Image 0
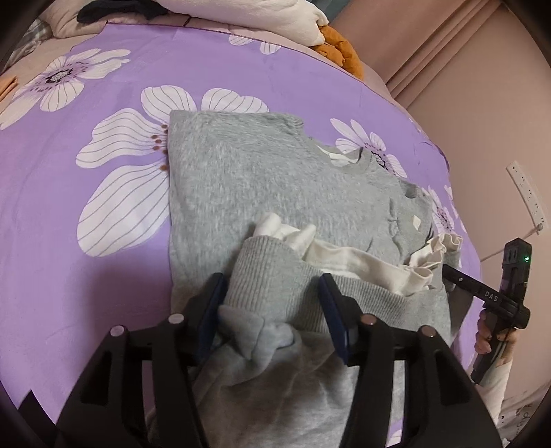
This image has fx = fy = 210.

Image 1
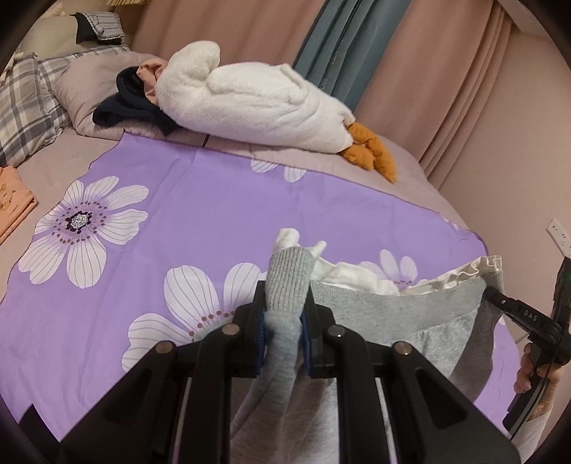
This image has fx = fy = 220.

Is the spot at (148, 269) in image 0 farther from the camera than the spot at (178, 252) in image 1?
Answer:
No.
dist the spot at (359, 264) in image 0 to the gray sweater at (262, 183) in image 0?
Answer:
94mm.
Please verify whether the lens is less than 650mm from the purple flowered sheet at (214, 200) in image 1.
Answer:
Yes.
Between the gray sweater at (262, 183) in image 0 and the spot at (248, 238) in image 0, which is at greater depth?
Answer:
The gray sweater at (262, 183) in image 0.
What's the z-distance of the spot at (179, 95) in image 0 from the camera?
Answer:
196mm.
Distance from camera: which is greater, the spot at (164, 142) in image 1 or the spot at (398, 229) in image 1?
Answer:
The spot at (398, 229) in image 1.
